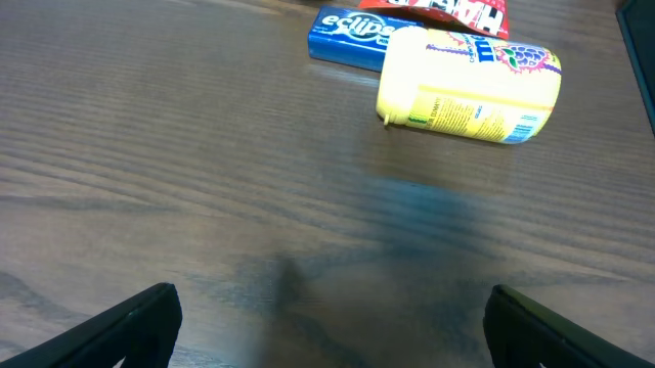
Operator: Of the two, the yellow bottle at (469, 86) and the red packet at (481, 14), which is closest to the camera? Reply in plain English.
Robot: Between the yellow bottle at (469, 86) and the red packet at (481, 14), the one closer to the camera is the yellow bottle.
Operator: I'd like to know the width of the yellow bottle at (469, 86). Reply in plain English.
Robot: The breadth of the yellow bottle at (469, 86) is about 5.4 centimeters.
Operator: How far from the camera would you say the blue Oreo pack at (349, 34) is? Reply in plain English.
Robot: The distance from the camera to the blue Oreo pack at (349, 34) is 23.0 centimeters.
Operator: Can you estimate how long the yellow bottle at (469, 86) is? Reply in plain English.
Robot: At full length, the yellow bottle at (469, 86) measures close to 9.2 centimeters.
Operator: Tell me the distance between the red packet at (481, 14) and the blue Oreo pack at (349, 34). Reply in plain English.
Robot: The straight-line distance between the red packet at (481, 14) and the blue Oreo pack at (349, 34) is 10.3 centimeters.
